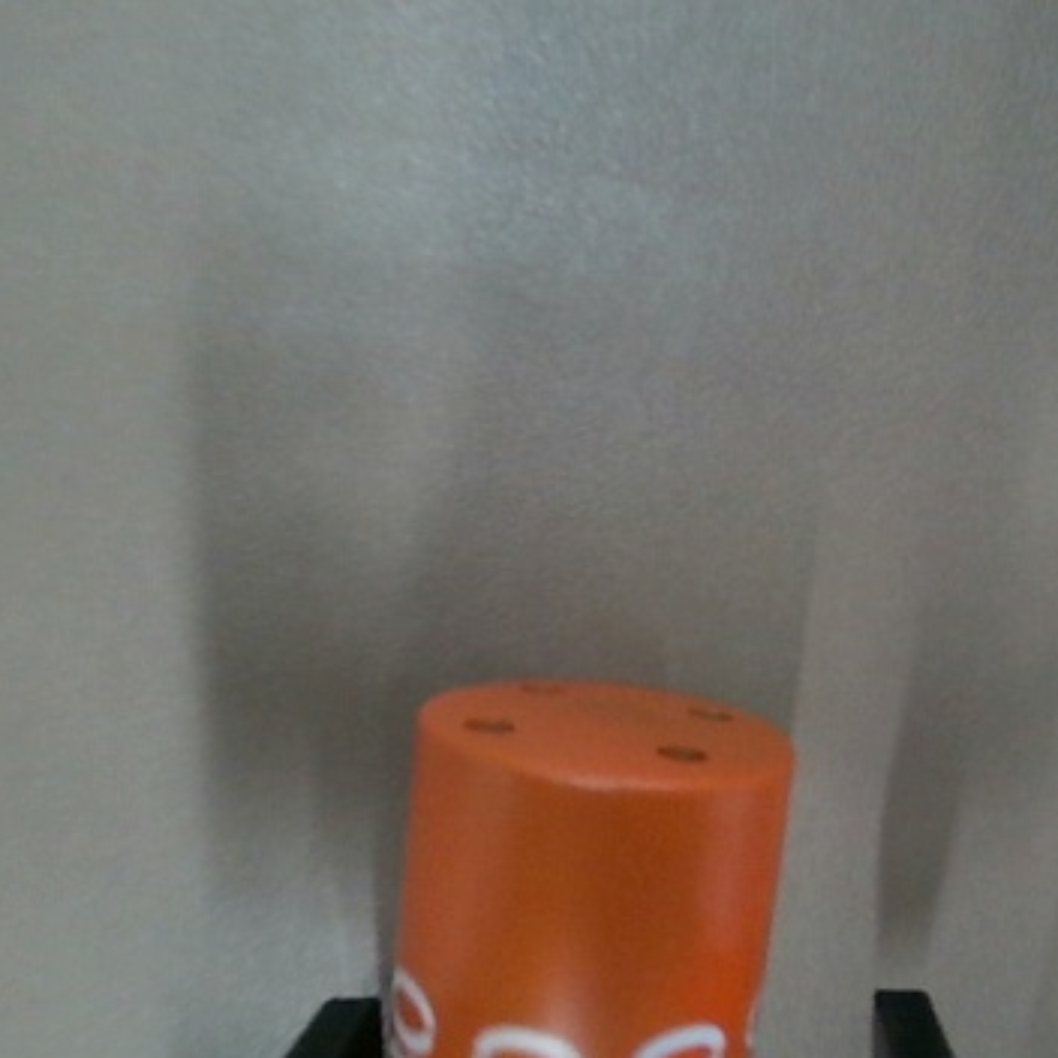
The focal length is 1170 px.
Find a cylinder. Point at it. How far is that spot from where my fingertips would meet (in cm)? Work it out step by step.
Where the fingertips would meet: at (631, 1045), depth ≈ 16.4 cm
Cylinder: at (596, 825), depth ≈ 11.2 cm
Forward = object depth − fingertip depth = 11.2 − 16.4 = -5.2 cm
Right of the fingertips ≈ 0.0 cm
Down from the fingertips ≈ -4.1 cm
Straight-line distance = √(forward² + right² + down²) = √((-5.2)² + 0.0² + (-4.1)²) = 6.6 cm
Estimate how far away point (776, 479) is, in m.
0.16
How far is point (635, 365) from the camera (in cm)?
15.4
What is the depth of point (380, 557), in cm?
15.5
